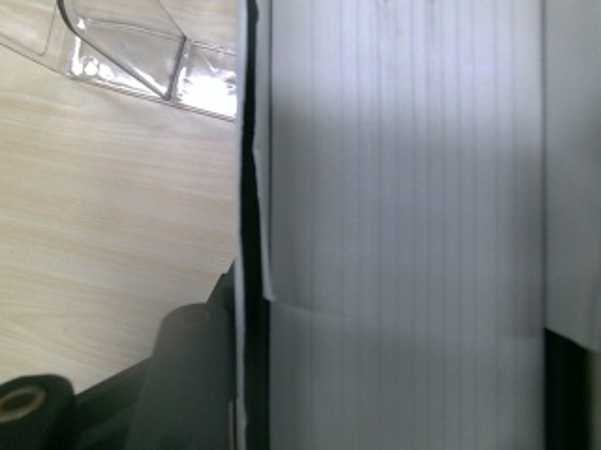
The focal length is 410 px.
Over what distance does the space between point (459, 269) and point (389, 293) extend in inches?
0.50

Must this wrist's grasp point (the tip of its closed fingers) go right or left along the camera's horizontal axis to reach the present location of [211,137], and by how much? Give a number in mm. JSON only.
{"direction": "left", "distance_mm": 78}

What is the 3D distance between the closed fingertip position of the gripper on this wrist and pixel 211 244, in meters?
0.199

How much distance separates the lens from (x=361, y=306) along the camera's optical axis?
0.070m

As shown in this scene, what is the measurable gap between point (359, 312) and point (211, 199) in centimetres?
23.6

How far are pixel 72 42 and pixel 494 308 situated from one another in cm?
33.0

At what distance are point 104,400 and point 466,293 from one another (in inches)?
2.38

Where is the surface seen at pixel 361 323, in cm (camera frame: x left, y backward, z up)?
(-1.1, -7.0, -1.7)

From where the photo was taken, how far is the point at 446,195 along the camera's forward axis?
0.069 metres

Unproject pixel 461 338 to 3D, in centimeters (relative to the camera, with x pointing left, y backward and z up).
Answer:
(-2.8, -6.8, -2.0)

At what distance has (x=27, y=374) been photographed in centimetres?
31.0

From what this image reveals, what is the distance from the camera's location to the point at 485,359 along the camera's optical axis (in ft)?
0.223

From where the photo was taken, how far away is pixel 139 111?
11.56 inches

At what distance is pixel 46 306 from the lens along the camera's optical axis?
30.6cm

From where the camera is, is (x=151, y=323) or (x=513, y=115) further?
(x=151, y=323)

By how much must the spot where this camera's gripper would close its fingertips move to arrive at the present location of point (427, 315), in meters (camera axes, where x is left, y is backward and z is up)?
(-0.005, 0.042, -0.009)

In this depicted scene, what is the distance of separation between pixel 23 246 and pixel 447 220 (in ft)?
1.070

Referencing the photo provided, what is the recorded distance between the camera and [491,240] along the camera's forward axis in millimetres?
68

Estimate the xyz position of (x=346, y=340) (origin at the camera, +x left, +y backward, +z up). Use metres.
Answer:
(-0.008, -0.071, -0.020)

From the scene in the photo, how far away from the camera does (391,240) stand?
7.0 cm

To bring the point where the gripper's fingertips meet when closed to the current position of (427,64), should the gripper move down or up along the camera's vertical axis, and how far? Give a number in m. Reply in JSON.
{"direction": "up", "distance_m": 0.034}

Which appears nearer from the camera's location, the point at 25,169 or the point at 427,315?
the point at 427,315

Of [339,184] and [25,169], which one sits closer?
[339,184]

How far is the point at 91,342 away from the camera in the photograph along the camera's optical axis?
305 millimetres

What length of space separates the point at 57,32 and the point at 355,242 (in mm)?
318
